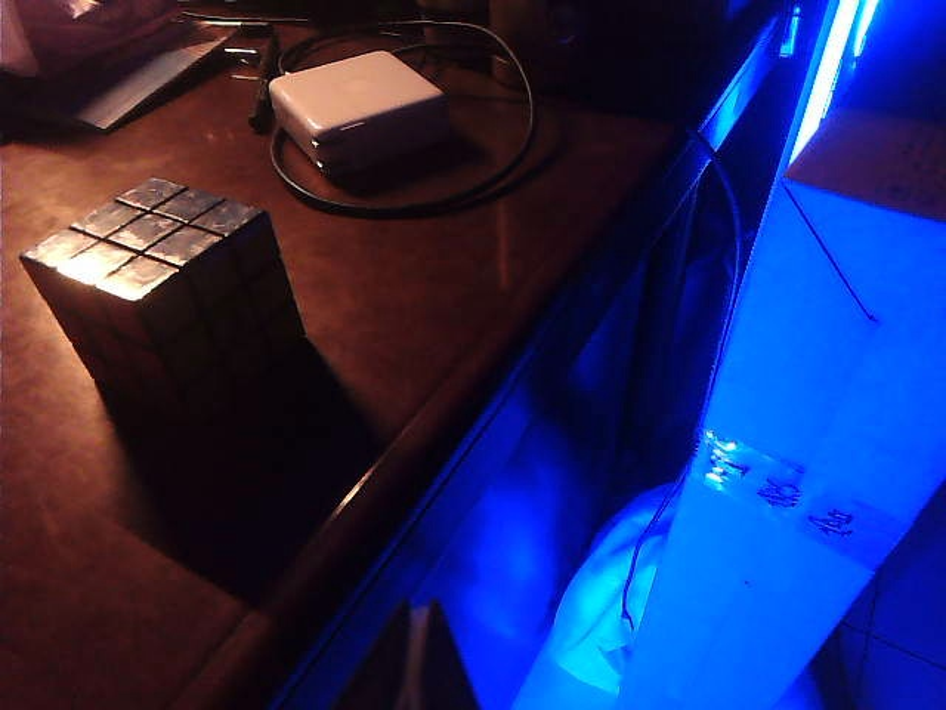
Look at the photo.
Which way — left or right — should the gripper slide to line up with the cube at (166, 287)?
left
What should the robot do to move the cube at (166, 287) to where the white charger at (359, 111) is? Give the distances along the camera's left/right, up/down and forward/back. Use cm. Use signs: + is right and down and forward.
(+3.2, -10.8, +15.1)
